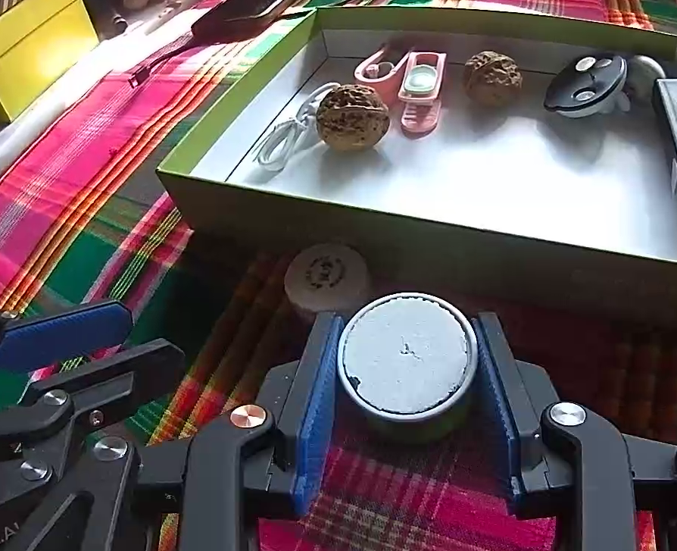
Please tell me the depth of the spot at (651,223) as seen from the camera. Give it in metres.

0.147

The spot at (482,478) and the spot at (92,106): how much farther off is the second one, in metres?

0.196

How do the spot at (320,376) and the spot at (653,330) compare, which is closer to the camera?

spot at (320,376)

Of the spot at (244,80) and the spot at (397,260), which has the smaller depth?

spot at (397,260)

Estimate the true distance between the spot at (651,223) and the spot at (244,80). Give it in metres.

0.188

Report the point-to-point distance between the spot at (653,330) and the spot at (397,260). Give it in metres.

0.088

